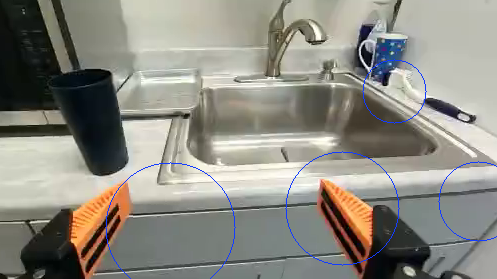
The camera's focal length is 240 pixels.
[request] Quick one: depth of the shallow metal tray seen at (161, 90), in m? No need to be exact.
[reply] 0.75
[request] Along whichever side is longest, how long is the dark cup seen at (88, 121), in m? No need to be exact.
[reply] 0.18
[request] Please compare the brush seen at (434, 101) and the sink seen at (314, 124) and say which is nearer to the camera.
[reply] brush
